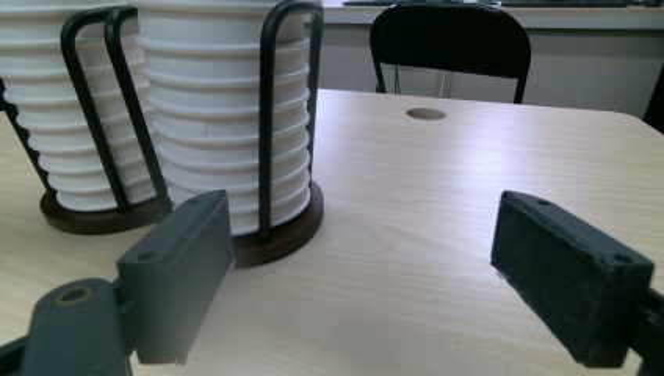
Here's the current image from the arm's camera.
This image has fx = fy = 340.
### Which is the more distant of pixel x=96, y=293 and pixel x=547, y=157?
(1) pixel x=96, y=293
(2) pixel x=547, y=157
2

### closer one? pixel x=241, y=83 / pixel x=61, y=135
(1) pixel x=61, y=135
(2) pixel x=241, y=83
2

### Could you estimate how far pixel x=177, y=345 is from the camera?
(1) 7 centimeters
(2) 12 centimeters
1

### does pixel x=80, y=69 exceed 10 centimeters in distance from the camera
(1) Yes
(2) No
1

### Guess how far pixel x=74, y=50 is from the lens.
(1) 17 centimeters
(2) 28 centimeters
1

